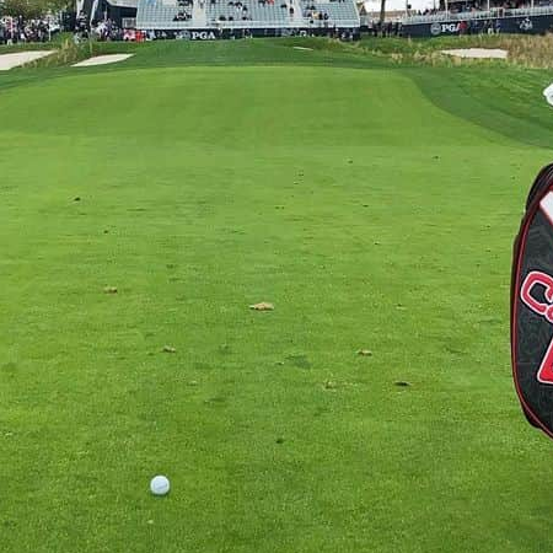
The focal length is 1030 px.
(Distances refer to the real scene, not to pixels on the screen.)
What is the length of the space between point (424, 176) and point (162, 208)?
445 centimetres

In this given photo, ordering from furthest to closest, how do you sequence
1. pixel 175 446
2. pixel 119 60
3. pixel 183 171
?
pixel 119 60
pixel 183 171
pixel 175 446

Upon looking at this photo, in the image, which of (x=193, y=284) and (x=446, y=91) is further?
(x=446, y=91)

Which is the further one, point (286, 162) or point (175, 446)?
point (286, 162)

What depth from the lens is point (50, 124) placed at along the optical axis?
2257 cm

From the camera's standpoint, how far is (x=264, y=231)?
8.89 meters

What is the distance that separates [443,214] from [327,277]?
332 cm

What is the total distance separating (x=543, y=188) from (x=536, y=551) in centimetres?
109

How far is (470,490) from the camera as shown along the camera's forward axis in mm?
3616

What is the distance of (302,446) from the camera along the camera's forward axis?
13.0 ft

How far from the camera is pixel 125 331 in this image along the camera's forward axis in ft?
18.2

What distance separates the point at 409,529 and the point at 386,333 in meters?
2.32

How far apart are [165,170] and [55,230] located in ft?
17.6

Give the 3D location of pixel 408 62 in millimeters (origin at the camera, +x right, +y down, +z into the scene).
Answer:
(5168, -8387, 40067)

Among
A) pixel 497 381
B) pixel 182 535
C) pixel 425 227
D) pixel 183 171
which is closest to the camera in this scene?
pixel 182 535

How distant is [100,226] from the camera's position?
899 centimetres

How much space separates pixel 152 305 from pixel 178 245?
6.76 ft

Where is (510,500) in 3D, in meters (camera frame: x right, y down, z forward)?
(0.76, 0.72, 3.56)

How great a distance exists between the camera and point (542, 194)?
3361 mm

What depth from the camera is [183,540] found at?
10.5 ft

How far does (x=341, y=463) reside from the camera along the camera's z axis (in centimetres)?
382

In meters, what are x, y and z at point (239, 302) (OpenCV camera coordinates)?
(-0.23, 0.15, 6.26)

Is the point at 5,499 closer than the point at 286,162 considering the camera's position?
Yes
